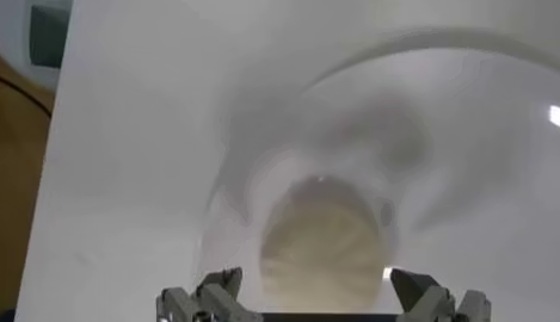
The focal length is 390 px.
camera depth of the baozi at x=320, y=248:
0.259 meters
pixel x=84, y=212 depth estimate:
0.299 meters
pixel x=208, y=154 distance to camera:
0.287 meters
